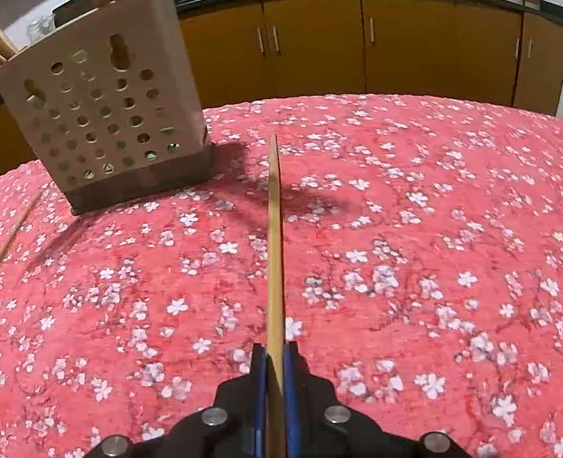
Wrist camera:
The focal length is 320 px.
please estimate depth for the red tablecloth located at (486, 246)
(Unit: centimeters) Approximately 15.6 cm.
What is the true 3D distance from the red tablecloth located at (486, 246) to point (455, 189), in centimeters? Approximately 5.3 cm.
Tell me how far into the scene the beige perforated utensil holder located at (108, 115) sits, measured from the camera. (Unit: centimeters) Approximately 18.4 cm.
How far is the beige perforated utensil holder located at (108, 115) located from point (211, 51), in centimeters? Approximately 116.3 cm.
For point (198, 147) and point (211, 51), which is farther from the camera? Point (211, 51).
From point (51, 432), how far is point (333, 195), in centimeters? Approximately 21.0 cm.
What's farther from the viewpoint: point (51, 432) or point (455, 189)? Point (455, 189).
